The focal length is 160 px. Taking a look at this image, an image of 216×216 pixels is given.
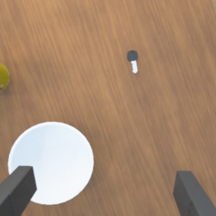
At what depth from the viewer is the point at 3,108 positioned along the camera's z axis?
0.262 m

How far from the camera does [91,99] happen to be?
10.57 inches

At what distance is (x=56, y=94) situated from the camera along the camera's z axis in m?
0.267

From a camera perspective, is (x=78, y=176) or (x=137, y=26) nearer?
(x=78, y=176)

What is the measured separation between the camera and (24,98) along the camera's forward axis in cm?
26.4

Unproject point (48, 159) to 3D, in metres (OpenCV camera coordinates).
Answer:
(-0.093, 0.080, 0.255)

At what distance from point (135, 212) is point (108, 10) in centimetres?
34.1

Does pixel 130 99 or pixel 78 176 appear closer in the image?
pixel 78 176

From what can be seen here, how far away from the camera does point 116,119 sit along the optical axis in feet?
0.879

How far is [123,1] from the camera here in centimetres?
28.1

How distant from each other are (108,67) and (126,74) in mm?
32

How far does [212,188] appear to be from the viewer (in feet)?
0.875

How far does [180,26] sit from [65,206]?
1.179ft

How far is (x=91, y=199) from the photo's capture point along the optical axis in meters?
0.258

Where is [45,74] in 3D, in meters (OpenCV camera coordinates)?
(-0.099, -0.053, 0.268)

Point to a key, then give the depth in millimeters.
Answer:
(132, 59), 272 millimeters

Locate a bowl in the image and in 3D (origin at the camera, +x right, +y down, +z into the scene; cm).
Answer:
(54, 160), at (-8.4, 8.2, 25.6)

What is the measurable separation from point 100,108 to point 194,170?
0.196 metres
